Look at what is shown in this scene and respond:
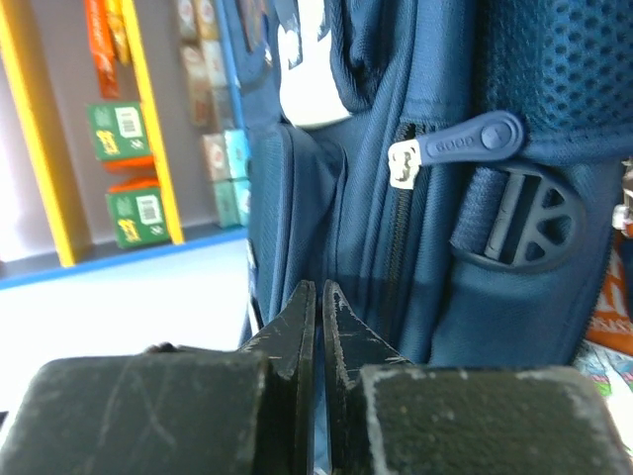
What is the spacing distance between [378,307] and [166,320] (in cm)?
68.4

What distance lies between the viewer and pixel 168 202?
514mm

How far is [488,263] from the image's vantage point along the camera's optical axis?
11.6cm

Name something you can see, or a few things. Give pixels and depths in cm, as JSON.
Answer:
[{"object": "bag", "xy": [435, 248], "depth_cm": 12.7}]

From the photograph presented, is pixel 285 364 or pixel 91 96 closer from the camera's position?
pixel 285 364

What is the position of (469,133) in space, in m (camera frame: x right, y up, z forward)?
(0.041, 0.031, 0.108)

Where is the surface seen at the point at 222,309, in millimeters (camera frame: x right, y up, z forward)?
(-204, -130, 774)

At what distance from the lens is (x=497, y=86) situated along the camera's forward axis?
4.28 inches

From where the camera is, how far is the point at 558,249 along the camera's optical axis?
0.104 metres

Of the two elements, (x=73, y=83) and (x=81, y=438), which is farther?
(x=73, y=83)

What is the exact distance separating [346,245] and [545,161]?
0.073 meters

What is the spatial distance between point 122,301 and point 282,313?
0.694 m

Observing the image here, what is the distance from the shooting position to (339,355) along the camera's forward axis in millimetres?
78

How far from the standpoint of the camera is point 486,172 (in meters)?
0.112

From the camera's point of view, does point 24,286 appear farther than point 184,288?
No

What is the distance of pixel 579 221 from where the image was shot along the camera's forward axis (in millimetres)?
100

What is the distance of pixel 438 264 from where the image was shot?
0.129 meters

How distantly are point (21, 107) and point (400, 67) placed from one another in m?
0.486
